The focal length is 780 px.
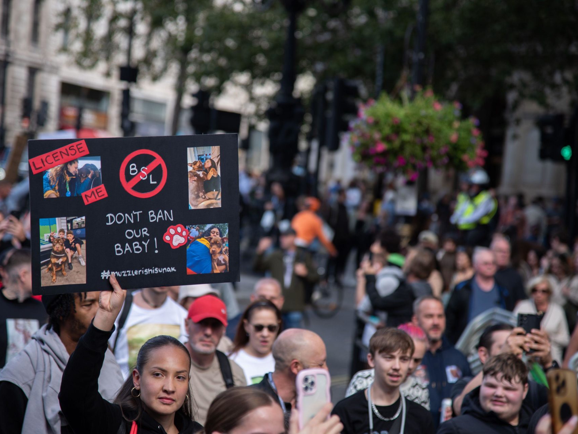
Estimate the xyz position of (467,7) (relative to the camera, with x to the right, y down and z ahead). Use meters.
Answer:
(4.56, -5.33, 19.85)

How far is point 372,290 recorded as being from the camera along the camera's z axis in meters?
7.49

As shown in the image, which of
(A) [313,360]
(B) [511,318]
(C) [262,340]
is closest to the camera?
(A) [313,360]

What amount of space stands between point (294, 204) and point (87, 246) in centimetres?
1128

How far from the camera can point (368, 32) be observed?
2123cm

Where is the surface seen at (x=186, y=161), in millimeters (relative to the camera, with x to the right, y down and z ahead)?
(-452, -244, 3435)

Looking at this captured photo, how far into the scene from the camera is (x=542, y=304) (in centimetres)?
751

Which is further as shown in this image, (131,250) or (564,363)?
(564,363)

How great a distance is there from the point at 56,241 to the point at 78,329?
2.13ft

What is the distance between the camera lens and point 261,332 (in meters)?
5.30

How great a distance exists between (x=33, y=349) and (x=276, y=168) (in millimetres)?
10121

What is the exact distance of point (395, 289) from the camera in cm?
738

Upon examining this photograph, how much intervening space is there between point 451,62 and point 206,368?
1873 cm

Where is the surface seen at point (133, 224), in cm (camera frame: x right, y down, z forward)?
(-67, 3, 335)

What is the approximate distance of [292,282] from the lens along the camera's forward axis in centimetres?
999

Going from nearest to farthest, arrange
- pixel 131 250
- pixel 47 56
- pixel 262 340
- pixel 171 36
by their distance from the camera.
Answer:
1. pixel 131 250
2. pixel 262 340
3. pixel 171 36
4. pixel 47 56

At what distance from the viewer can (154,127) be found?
55.1 metres

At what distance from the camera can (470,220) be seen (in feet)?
44.6

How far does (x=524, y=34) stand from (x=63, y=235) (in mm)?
19610

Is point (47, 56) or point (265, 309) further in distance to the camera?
point (47, 56)

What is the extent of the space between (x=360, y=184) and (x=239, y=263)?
21.8 metres

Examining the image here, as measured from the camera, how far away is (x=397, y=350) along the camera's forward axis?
175 inches

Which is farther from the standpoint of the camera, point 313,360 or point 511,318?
point 511,318
